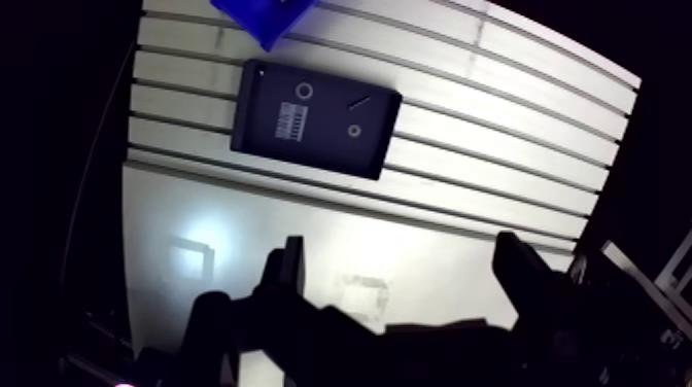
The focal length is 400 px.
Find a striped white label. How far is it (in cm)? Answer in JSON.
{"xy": [291, 124], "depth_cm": 53.3}
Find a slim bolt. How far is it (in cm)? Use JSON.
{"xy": [358, 101], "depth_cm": 52.2}
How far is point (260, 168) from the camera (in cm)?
56.7
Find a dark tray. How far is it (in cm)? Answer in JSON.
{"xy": [330, 154], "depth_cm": 55.3}
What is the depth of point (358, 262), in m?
0.627
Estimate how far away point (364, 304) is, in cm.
65.9
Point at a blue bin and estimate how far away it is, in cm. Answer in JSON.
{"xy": [264, 20], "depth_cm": 47.4}
